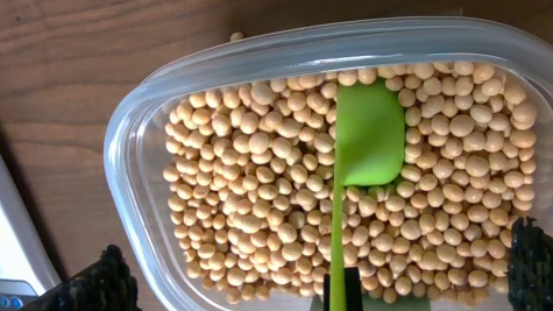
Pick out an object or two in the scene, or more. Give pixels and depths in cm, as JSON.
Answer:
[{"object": "tan beans", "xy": [240, 185], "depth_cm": 15.0}, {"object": "green scoop", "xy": [369, 139], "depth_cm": 12.9}]

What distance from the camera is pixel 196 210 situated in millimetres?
162

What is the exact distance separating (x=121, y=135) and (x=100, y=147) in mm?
120

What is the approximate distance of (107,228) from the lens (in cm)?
27.0

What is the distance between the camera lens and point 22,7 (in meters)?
0.219

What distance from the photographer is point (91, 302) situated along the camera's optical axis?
8.6 centimetres

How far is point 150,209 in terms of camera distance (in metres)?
0.155

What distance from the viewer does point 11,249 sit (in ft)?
0.909

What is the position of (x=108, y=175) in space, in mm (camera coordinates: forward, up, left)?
(142, -7, 60)

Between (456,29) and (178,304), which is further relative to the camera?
(178,304)

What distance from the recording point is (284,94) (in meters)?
0.135

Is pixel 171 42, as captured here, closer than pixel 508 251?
No

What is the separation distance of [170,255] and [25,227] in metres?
0.172

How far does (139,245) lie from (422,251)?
4.31 inches

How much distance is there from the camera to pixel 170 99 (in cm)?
13.1

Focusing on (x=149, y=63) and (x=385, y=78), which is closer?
(x=385, y=78)

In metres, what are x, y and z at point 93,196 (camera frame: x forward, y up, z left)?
(0.262, -0.027, 0.120)

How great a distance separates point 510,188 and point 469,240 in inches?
0.97
